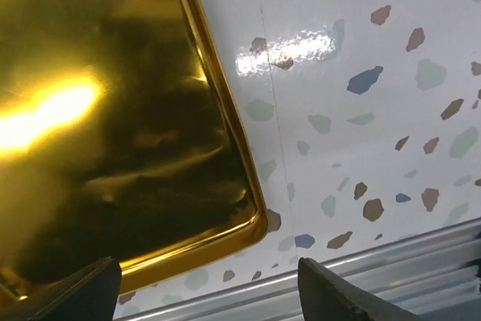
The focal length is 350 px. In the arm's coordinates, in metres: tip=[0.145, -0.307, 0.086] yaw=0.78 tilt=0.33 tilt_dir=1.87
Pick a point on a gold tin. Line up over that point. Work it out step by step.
Gold tin: pixel (90, 141)
Spot straight below the gripper: (193, 192)
Error right in the image ≈ -0.051 m
Error up in the image ≈ 0.034 m
Image right, in the arm's axes = (cos(yaw), sin(yaw)) = (cos(0.78), sin(0.78)) = (0.711, 0.703)
Image up, in the arm's axes = (-sin(yaw), cos(yaw)) = (-0.703, 0.711)
Move = error right × image right + error up × image up = -0.051 × (0.711, 0.703) + 0.034 × (-0.703, 0.711) = (-0.060, -0.012) m
Target = tip + move = (0.145, -0.307) + (-0.060, -0.012) = (0.085, -0.319) m
Length of the move = √((-0.060)² + (-0.012)²) = 0.061 m
Lined up before the move (within 0.02 m)? 0.061 ≥ 0.02, so no
